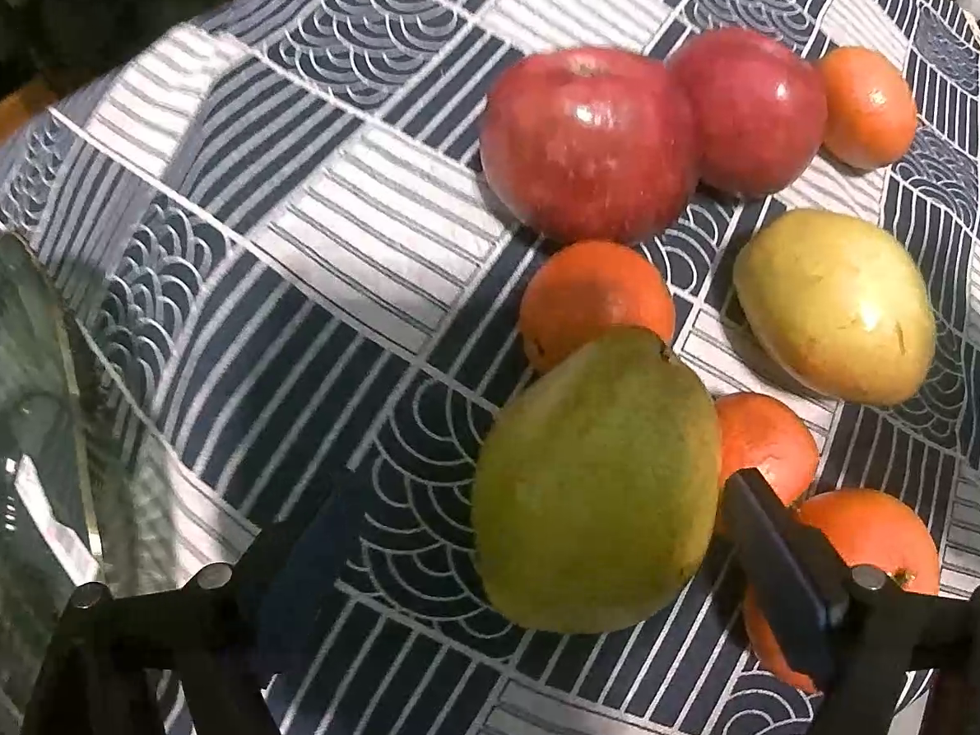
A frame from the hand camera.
Would you mind estimating how wide the yellow-green fruit at (596, 470) is? Give it in cm. Use a full sentence.

The span of the yellow-green fruit at (596, 470) from edge to edge is 5.2 centimetres.

